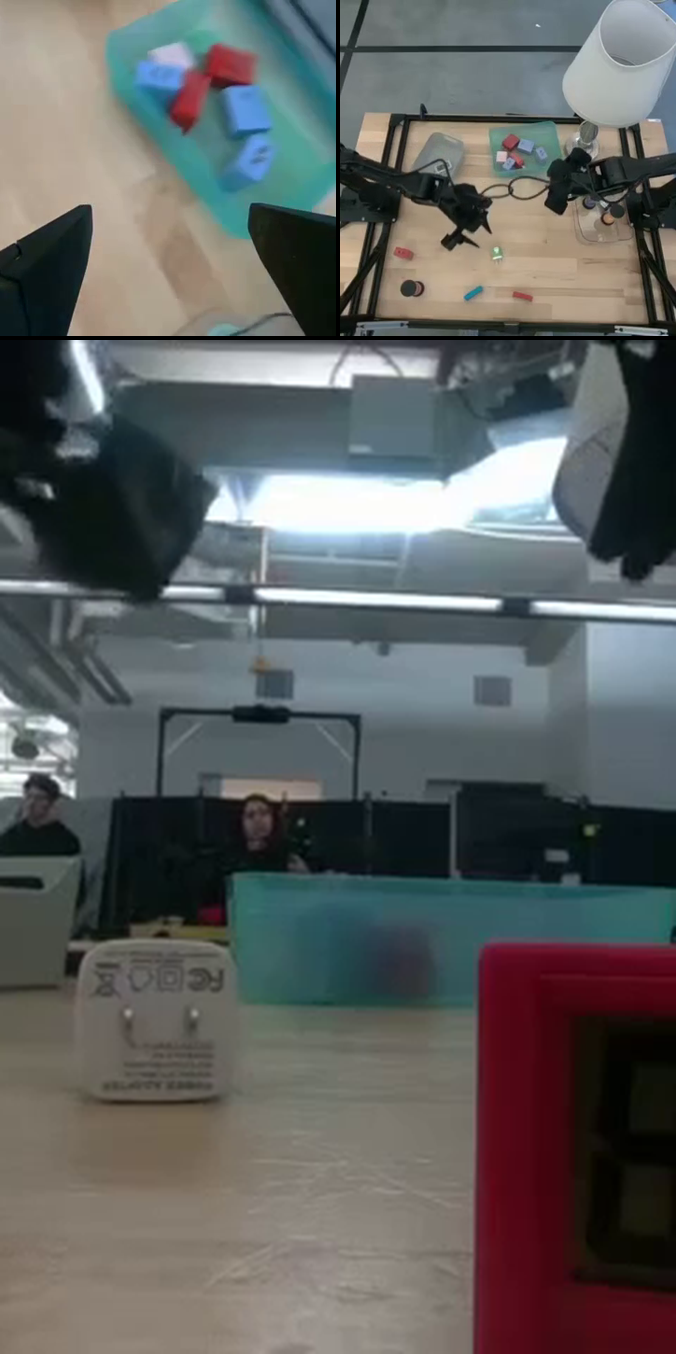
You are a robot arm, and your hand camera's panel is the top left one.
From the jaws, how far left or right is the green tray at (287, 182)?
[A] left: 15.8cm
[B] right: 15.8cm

[B] right: 15.8cm

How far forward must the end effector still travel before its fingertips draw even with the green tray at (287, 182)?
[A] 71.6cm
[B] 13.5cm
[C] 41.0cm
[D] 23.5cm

[D] 23.5cm

